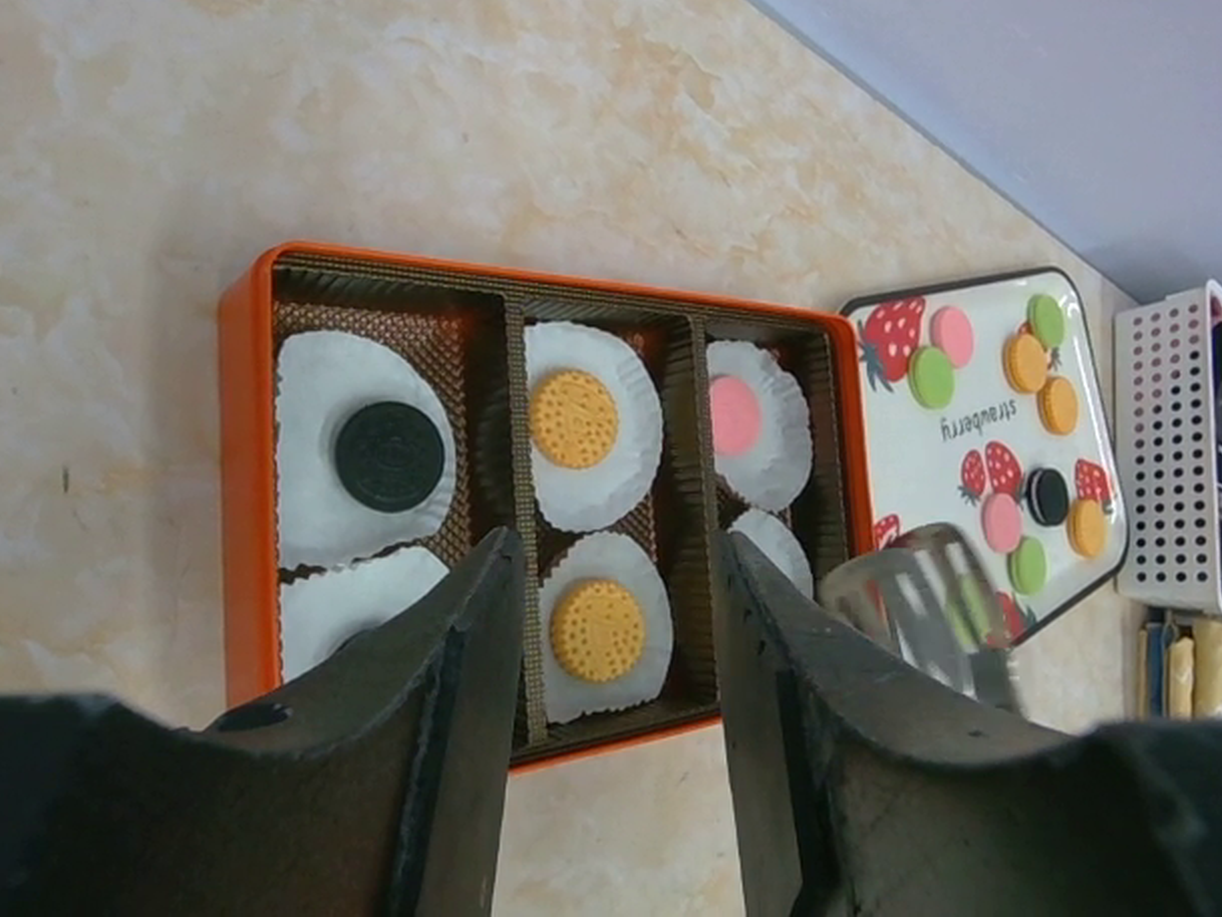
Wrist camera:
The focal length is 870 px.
- Suppose a fan blew on the black cookie at pixel (1048, 486) from the side that faces the centre of the picture. Which way would it get pushed, right or left?
= right
- If I drag the black disc at pixel (386, 444) straight away from the green cookie at pixel (930, 364), which way does it move in the image, right or left?
= left
- Which way would a fan aimed from the black disc at pixel (386, 444) at the green cookie at pixel (930, 364) push the air, right or left as seen by the camera?
= right
- Someone sees this photo reflected in a mirror. Which half, left or right, should they look at to find the black cookie at pixel (1048, 486)?
= left
